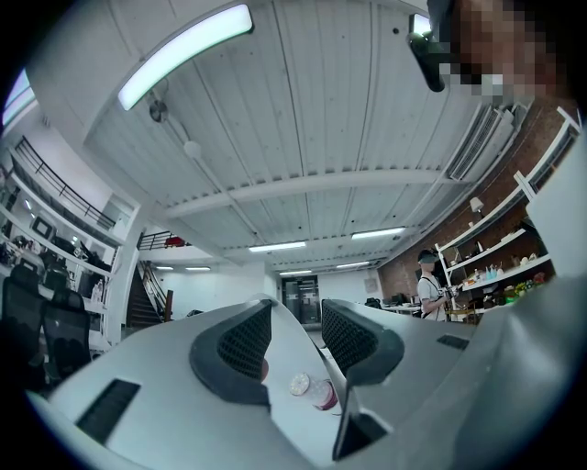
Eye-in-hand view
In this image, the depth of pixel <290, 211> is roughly 2.48 m.
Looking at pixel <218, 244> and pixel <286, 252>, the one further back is pixel <286, 252>.
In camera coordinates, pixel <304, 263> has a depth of 5.35 m.
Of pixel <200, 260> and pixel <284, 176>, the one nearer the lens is pixel <284, 176>.
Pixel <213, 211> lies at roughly 2.31 m from the camera.
